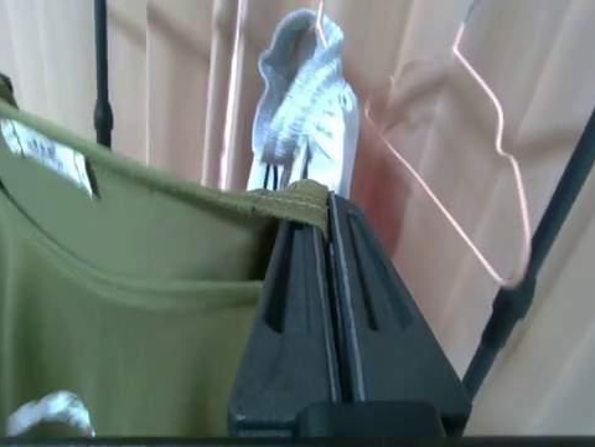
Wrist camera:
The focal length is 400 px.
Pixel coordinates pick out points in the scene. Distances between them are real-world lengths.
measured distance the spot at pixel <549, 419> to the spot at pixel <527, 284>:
40.7 cm
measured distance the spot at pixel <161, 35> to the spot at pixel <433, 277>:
72.0 cm
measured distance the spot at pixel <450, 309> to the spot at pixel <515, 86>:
38.2 cm
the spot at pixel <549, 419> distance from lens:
69.7 cm
